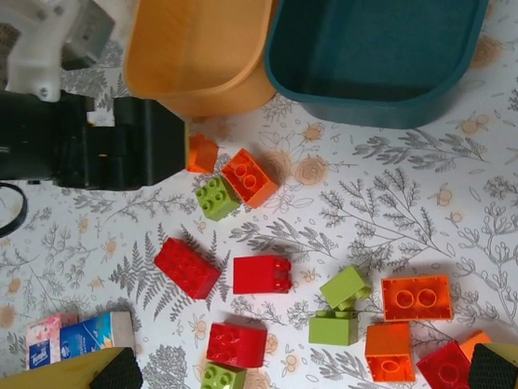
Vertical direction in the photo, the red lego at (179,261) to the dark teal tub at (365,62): up.
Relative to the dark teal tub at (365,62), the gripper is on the left.
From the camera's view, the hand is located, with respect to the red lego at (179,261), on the right.
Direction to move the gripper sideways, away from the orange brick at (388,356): left.
